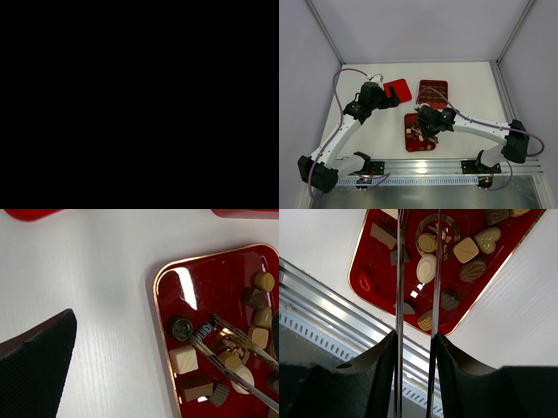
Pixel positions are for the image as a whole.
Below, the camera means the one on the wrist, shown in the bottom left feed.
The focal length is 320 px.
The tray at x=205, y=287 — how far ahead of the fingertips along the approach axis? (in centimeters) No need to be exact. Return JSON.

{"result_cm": 15}

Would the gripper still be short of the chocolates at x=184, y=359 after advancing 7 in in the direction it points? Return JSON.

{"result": false}

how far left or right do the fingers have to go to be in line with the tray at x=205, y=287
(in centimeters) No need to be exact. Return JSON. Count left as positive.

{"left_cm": -3}

